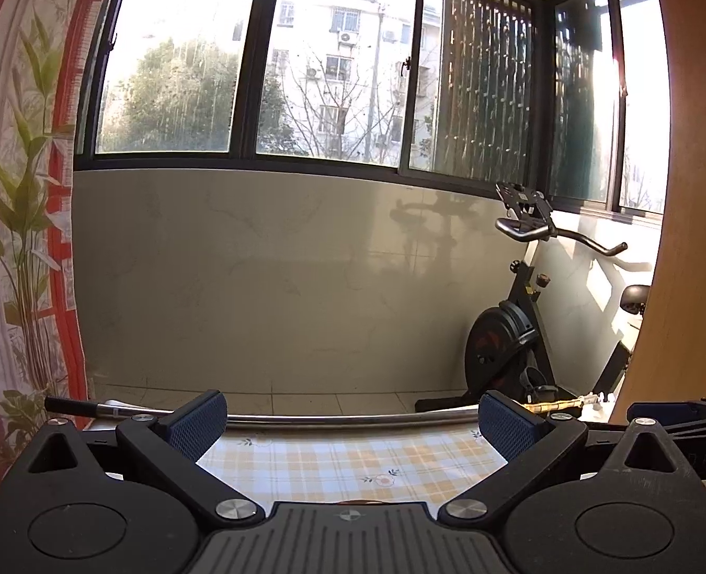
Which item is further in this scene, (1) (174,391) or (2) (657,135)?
(1) (174,391)

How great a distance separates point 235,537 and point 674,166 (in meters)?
0.791

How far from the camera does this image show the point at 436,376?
5.823 ft

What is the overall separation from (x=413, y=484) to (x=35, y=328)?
2.930ft

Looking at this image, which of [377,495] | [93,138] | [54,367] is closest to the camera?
[377,495]

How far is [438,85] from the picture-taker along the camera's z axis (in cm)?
161.4

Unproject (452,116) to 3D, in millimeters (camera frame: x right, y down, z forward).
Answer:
(464, -798, 1669)

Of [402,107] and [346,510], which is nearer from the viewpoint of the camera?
[346,510]

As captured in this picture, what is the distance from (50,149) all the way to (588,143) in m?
1.945

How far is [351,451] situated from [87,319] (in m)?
1.408

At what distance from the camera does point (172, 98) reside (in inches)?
56.91

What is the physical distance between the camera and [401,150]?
1.632 metres

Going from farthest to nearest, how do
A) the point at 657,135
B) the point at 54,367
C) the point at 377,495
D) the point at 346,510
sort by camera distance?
the point at 657,135
the point at 54,367
the point at 377,495
the point at 346,510

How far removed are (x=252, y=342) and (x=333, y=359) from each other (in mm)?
351

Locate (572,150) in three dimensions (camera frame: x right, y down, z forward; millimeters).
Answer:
(1020, -644, 1534)

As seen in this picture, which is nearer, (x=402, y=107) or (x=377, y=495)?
(x=377, y=495)

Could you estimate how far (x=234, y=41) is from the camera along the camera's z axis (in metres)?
1.426

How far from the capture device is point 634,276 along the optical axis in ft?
3.516

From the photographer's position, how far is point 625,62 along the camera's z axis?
1.110 m

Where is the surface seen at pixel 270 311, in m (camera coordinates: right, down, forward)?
(-0.334, 0.097, 1.563)

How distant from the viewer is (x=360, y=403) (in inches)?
64.98

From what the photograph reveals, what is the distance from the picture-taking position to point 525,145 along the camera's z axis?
175.3 centimetres

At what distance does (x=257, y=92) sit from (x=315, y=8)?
0.501 metres
